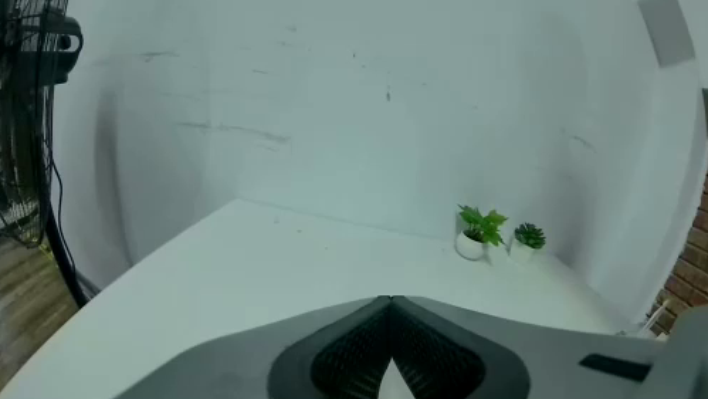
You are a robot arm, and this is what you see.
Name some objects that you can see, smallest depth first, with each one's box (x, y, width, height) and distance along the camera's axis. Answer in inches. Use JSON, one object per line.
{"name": "green potted plant", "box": [455, 206, 53, 54], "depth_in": 14.2}
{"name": "green potted plant", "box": [509, 223, 37, 40], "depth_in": 14.9}

